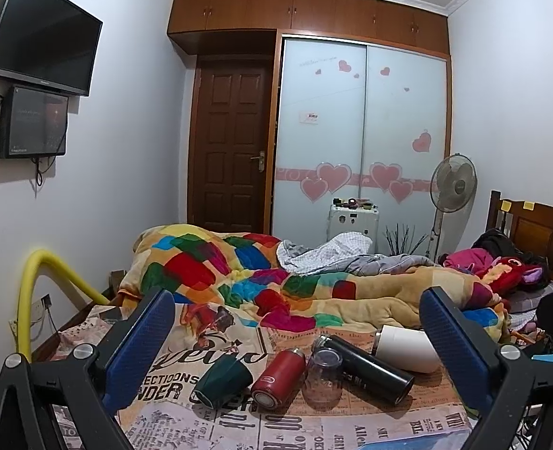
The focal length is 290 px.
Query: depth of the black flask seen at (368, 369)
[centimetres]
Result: approx. 44.5 centimetres
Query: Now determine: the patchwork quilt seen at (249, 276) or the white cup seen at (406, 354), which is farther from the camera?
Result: the patchwork quilt
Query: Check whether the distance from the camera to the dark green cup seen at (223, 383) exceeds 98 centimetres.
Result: no
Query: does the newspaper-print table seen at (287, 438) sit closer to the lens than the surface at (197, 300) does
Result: yes
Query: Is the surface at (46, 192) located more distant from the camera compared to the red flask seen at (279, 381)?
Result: yes
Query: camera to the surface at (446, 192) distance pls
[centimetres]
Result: approx. 175.2 centimetres
